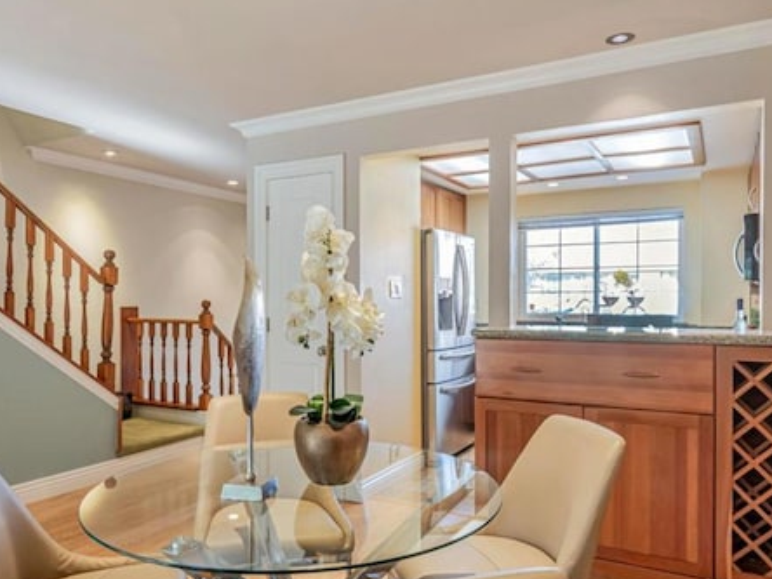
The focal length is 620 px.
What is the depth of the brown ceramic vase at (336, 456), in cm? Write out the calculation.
Endpoints: (293, 442), (369, 442)
True size: about 21.7 cm
Apparent size = 369 - 293 = 76 px
Distance from the camera = focal length * true size / apparent size = 620 * 21.7 / 76 = 177.0 cm
